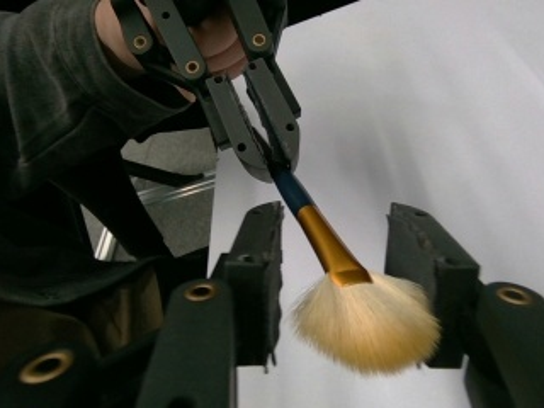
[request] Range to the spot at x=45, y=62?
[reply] 262 mm
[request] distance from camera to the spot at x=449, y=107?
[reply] 280 mm
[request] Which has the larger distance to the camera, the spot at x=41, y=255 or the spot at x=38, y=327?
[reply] the spot at x=41, y=255
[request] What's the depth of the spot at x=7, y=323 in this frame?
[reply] 303 mm
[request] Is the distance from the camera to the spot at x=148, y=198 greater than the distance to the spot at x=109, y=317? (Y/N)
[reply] Y
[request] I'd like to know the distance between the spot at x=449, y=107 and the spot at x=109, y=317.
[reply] 359 mm
